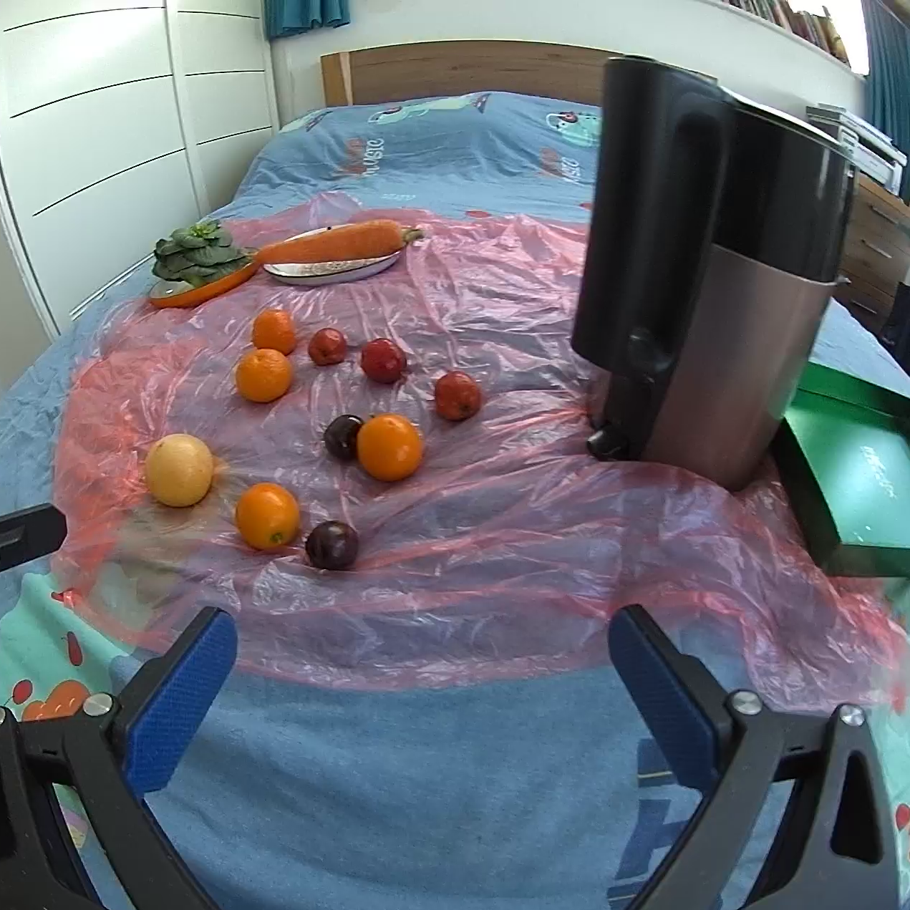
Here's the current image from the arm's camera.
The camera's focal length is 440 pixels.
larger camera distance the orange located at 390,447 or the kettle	the orange
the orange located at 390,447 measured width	4.0 centimeters
